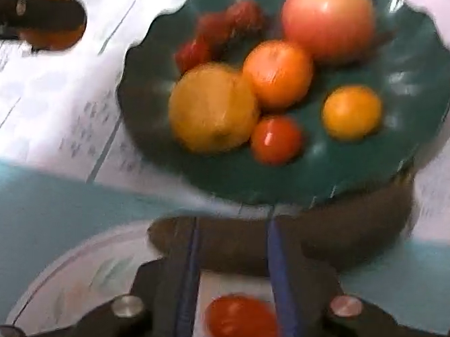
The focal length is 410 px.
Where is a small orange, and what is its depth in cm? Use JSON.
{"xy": [279, 68], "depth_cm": 25.4}
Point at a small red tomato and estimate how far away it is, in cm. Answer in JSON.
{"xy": [241, 323], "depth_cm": 16.4}
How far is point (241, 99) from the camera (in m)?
0.237
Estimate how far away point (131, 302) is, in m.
0.074
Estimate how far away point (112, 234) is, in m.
0.239
